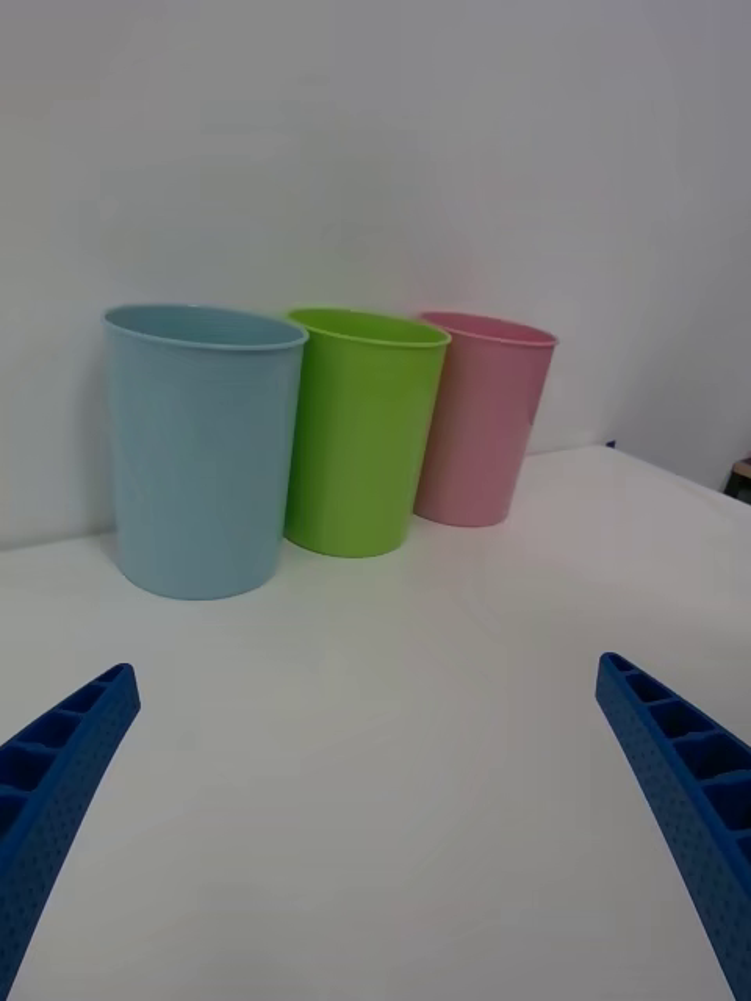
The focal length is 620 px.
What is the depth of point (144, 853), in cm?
32.8
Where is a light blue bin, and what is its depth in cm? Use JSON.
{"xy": [202, 426], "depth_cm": 46.8}
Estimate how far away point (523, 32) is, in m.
0.655
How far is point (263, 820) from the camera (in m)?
0.356
